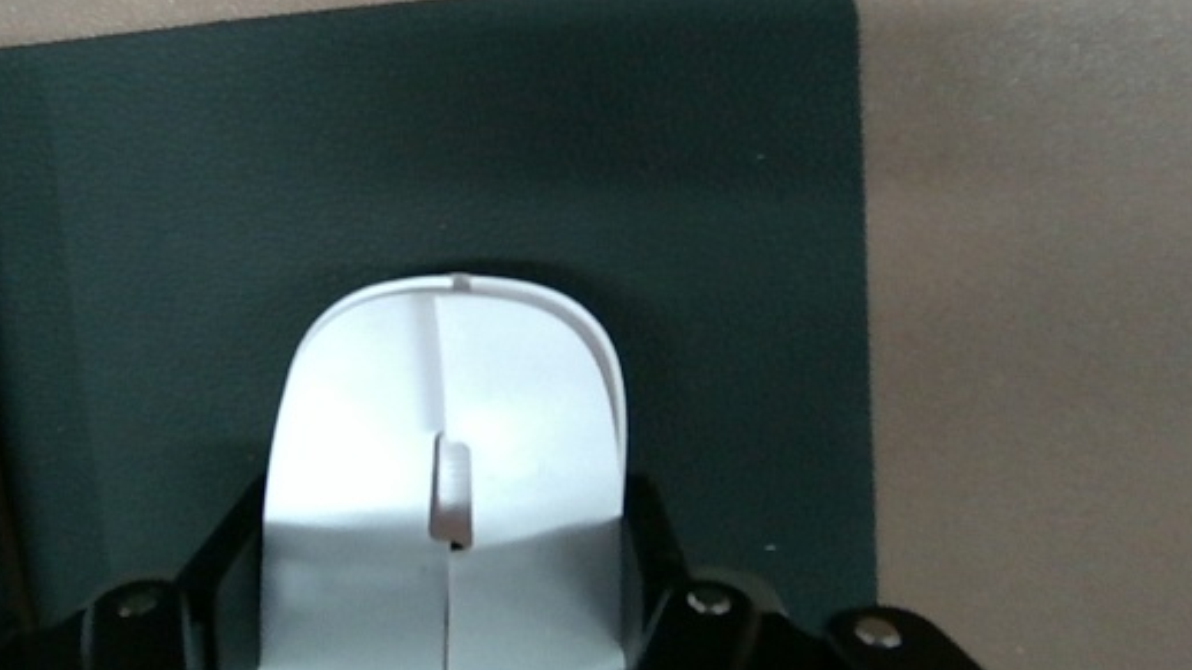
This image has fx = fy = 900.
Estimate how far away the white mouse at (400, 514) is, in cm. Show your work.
True span ≈ 5.6 cm
Edge pixels: (265, 513), (619, 517)
Span in pixels = sqrt((619 - 265)^2 + (517 - 513)^2) = 354 px
Distance from the camera = focal length * true span / span in pixels = 900 * 5.6 / 354 = 14.2 cm
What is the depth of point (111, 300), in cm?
16.1
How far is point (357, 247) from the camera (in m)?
0.159
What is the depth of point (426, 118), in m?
0.156
